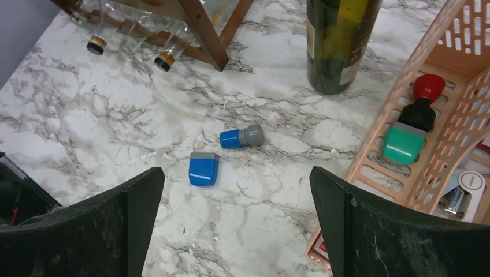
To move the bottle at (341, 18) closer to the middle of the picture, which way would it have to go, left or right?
Left.
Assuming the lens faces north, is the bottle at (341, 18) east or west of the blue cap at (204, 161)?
East.
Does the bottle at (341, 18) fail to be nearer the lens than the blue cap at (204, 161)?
No.
